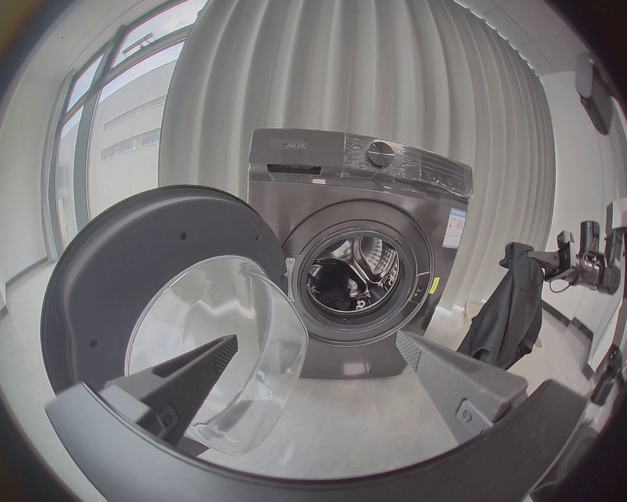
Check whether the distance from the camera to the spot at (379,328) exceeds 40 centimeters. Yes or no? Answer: yes
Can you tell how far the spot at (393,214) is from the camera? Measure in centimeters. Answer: Maybe 38.4 centimeters.
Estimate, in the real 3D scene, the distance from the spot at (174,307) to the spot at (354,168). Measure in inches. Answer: It comes to 15.2 inches.
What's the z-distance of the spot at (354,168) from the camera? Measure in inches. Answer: Depth: 13.3 inches.
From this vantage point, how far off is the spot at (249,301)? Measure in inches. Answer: Approximately 9.8 inches.
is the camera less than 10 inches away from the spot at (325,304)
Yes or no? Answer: no
